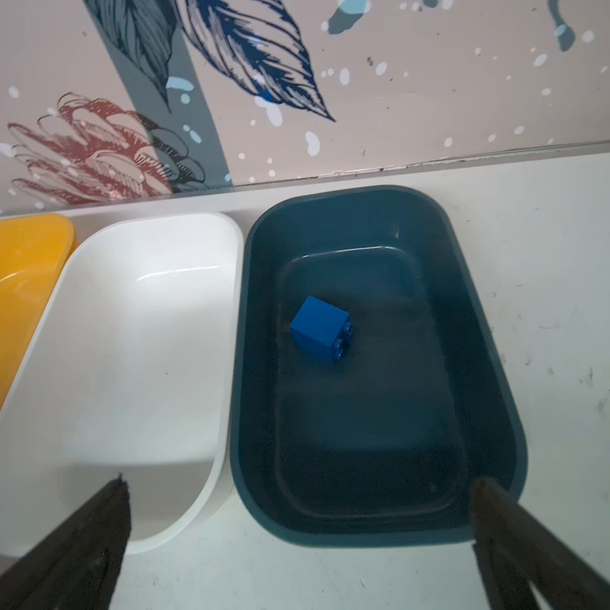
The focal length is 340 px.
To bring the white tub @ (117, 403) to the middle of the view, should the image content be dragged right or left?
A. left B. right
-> B
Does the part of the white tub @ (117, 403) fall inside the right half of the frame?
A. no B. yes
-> A
